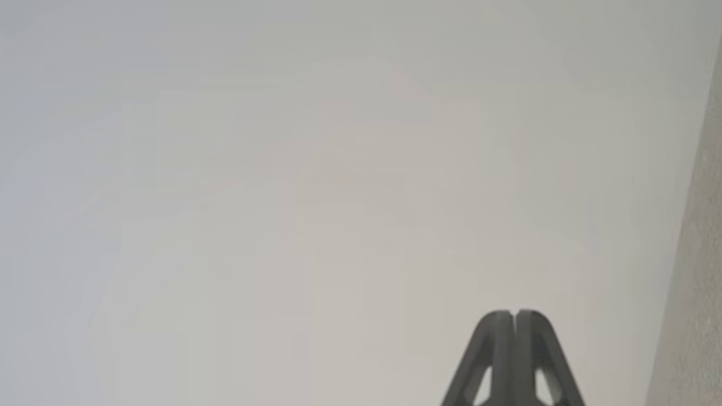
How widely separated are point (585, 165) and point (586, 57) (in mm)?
110

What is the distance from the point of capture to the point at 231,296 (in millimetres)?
713

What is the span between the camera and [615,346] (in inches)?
26.69

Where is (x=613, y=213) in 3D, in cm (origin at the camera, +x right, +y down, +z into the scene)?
(26.2, 1.1, 59.8)

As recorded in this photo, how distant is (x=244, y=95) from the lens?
606mm

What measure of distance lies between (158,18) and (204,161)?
136 mm

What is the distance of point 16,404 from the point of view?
839 mm

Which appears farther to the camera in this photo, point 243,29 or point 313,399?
point 313,399

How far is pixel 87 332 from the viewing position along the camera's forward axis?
76.0cm

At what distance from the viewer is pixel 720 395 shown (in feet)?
0.949

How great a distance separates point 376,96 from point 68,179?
31.6 cm

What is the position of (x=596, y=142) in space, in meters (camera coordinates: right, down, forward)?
(0.230, -0.061, 0.567)

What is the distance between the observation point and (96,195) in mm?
675

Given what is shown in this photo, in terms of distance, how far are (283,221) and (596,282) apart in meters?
0.346

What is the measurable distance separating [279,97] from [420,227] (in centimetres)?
18.8

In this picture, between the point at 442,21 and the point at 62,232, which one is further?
the point at 62,232

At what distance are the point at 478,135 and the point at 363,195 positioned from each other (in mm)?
135

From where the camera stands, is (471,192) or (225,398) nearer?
(471,192)

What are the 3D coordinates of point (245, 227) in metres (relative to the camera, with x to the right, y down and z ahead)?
(-0.115, 0.026, 0.671)

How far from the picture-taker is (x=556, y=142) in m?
0.576

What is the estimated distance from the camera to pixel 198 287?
28.02 inches
